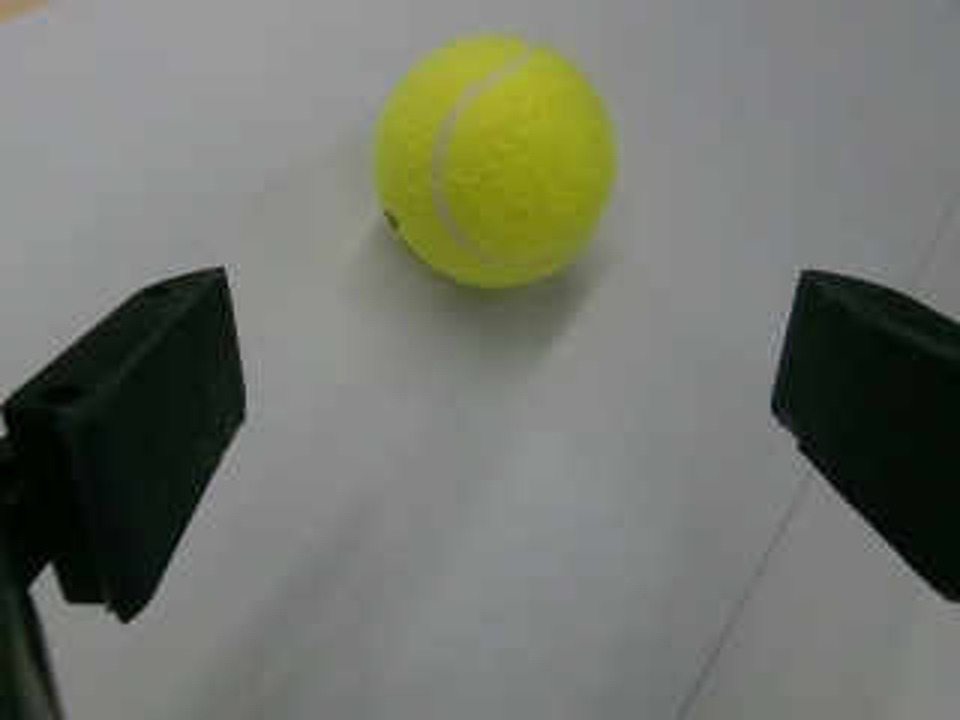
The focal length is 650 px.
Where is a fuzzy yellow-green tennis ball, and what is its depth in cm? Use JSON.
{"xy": [493, 151], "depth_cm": 15.1}
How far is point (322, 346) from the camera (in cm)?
18.3
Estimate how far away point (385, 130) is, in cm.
16.7
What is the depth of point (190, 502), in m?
0.09
